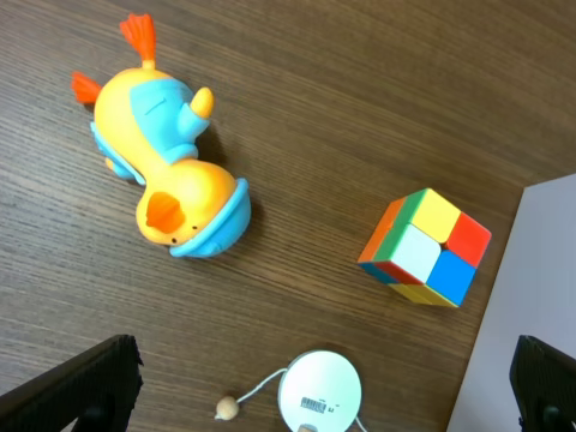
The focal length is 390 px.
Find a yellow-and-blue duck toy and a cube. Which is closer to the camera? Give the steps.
Yellow-and-blue duck toy: pixel (151, 115), depth ≈ 18.5 cm
Cube: pixel (429, 241), depth ≈ 21.7 cm
Compare the depths: 18.5 < 21.7
Closer to the camera: yellow-and-blue duck toy
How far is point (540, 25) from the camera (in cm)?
33.9
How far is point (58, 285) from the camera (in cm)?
20.6
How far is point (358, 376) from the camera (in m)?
0.24
